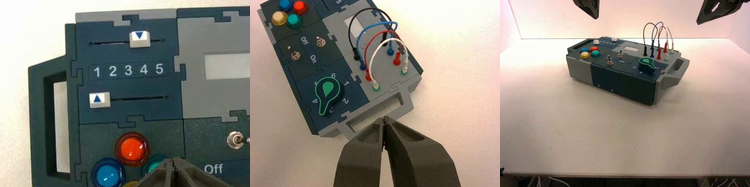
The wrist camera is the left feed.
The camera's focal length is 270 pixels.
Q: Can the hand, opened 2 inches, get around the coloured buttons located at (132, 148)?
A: yes
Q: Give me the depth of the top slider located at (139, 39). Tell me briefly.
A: The depth is 9.7 inches.
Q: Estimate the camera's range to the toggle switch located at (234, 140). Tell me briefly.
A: The camera is 10.1 inches from the toggle switch located at (234, 140).
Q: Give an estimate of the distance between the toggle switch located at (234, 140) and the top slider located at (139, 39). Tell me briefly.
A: The distance is about 5.2 inches.
